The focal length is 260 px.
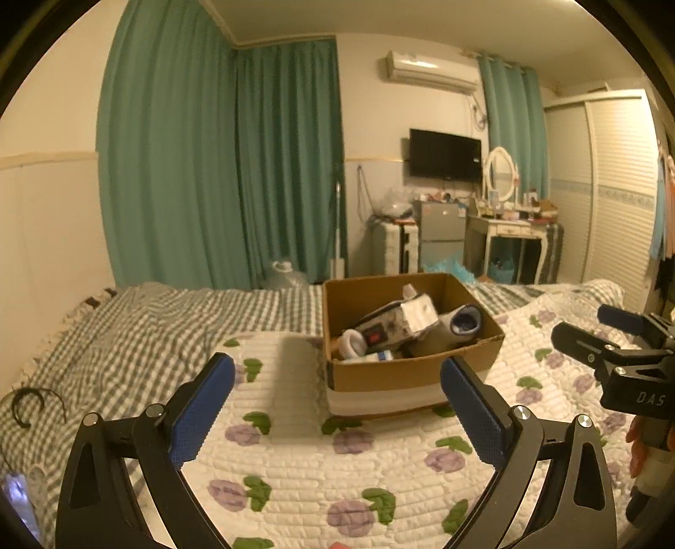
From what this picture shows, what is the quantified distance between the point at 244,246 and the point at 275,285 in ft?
2.381

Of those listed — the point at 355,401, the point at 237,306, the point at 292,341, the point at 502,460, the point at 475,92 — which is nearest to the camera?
the point at 502,460

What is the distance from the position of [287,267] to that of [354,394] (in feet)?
4.773

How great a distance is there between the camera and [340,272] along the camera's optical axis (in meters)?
2.222

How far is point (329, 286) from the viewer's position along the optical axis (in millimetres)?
407

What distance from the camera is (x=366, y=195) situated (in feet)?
6.934

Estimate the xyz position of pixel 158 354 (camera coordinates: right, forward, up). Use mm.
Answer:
(-281, 334, -111)

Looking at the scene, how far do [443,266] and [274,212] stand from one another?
1451 millimetres

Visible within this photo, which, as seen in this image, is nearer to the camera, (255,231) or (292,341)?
(292,341)

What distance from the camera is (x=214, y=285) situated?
1.587 m

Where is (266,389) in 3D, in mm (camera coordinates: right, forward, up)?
(-98, 342, -149)

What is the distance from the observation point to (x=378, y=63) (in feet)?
5.573

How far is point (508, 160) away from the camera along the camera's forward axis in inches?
74.46

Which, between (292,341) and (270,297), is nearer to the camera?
(292,341)

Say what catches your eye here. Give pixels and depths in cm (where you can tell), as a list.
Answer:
- dark hair band (28, 406)
- green checked blanket (139, 330): 36.6 cm
- brown cardboard box (392, 374): 25.0 cm
- rolled dark sock (464, 323): 31.7 cm
- patterned pouch (401, 321): 30.7 cm
- white floral quilt (304, 456): 25.0 cm

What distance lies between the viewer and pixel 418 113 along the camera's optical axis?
185.4 centimetres

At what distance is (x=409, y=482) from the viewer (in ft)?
0.683

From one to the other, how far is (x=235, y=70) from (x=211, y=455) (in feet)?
8.684
